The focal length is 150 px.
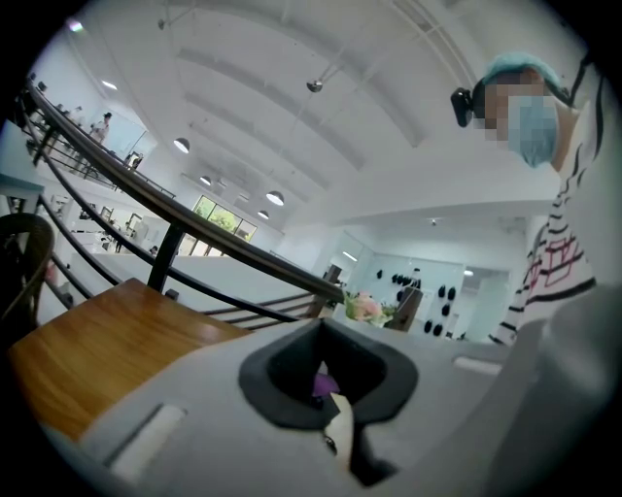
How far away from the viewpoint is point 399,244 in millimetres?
4046

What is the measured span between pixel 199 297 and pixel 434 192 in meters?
3.275

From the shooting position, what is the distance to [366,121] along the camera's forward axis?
2310mm

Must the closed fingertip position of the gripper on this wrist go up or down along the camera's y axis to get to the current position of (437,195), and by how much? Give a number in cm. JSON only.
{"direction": "up", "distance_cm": 67.8}

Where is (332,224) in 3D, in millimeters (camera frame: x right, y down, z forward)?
(403, -578, 3574)

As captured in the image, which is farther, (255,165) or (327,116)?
(255,165)

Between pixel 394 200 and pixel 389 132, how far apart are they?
1.630m

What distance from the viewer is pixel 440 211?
137.9 cm

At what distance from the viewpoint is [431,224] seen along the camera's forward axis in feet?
10.176

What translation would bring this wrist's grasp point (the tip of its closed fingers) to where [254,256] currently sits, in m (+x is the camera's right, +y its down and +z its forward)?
(-0.252, -0.019, 0.436)

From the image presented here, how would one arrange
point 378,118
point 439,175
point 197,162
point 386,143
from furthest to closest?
point 197,162 > point 386,143 > point 378,118 > point 439,175

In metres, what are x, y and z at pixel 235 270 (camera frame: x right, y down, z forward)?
(-1.146, 0.317, 1.914)

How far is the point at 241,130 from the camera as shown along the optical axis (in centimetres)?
335.0

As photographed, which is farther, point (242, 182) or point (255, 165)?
point (242, 182)

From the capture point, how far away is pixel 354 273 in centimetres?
447.4

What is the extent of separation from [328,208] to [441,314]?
3.799 m

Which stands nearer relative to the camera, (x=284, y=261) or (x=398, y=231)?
(x=284, y=261)

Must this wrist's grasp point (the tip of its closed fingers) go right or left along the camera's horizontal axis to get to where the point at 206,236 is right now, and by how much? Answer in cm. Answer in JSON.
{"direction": "left", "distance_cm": 40.5}

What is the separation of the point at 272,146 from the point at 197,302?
175.06 inches

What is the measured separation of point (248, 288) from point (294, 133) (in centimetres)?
382.6

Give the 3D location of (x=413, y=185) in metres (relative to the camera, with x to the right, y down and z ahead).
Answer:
(1.390, -0.895, 1.792)

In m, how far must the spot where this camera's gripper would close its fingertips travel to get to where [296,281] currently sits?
0.557

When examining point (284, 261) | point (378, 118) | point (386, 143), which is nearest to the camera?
point (284, 261)

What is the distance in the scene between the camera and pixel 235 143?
397.8 cm

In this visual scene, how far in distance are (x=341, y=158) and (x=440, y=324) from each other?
4.624 m

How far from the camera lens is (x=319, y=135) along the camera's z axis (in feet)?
9.689

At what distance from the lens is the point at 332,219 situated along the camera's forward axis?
11.007 ft
